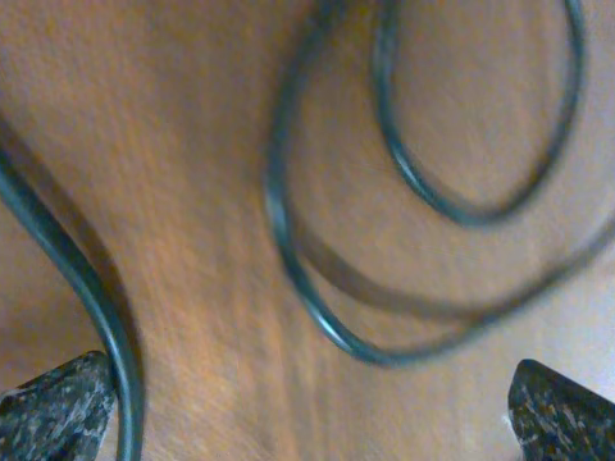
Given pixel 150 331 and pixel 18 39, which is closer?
pixel 18 39

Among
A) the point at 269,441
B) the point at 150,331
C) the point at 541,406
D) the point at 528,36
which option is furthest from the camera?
the point at 528,36

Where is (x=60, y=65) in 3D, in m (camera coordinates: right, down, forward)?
(-0.055, -0.037, 0.094)

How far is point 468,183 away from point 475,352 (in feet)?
0.254

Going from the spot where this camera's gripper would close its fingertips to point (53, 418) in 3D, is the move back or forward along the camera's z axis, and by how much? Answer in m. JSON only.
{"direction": "back", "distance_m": 0.021}

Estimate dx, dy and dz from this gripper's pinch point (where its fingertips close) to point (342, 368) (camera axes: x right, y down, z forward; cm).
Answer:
(1.1, 1.5, 5.1)

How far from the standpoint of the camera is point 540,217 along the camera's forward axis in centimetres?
20.4

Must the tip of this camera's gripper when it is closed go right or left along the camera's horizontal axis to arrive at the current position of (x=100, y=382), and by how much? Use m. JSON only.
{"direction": "left", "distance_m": 0.047}

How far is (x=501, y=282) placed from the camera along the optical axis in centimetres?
19.2

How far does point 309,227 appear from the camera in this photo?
0.133m

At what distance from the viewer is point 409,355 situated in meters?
0.164

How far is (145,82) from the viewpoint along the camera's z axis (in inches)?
4.09

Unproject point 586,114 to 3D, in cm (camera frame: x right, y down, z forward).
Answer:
(15.1, -6.3, 21.8)

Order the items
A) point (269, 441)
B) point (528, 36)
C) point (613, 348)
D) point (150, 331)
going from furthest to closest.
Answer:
point (613, 348) → point (528, 36) → point (269, 441) → point (150, 331)

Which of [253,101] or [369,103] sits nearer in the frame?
[253,101]

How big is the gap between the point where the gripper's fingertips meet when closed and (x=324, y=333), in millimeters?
46

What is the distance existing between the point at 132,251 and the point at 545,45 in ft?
0.662

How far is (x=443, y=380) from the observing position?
177 millimetres

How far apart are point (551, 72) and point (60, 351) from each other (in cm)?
22.8

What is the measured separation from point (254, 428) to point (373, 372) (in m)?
0.049

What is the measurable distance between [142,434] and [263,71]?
0.105m

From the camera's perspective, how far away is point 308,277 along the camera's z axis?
0.134 metres

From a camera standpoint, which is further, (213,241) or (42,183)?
(213,241)

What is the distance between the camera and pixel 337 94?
0.438 feet

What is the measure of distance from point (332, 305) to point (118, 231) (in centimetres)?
7.1

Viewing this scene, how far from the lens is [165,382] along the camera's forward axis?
0.114 meters

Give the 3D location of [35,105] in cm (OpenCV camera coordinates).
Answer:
(-6.0, -2.8, 9.3)
